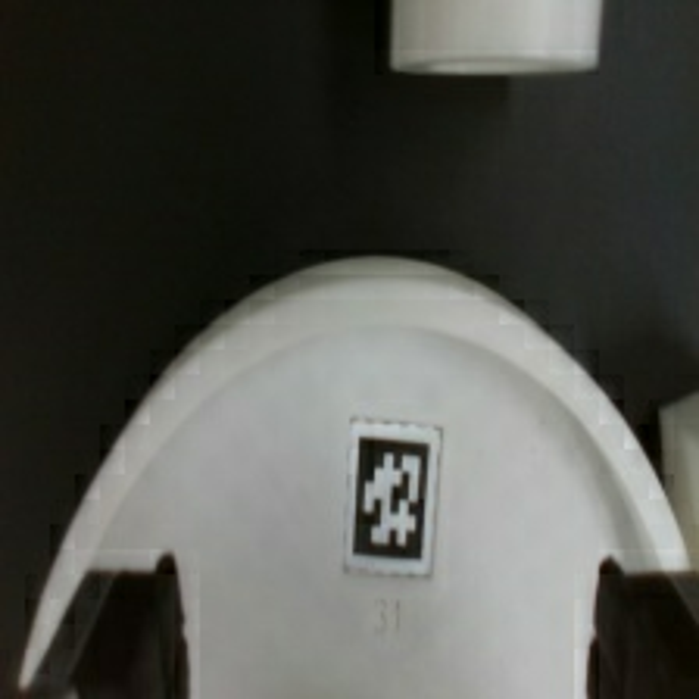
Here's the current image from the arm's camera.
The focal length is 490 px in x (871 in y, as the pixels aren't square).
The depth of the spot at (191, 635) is 137 millimeters.
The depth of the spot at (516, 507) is 142 millimeters.
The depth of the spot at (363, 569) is 140 millimeters.
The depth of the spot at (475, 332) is 120 millimeters.
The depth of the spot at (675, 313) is 141 millimeters.
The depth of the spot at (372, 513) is 138 millimeters.
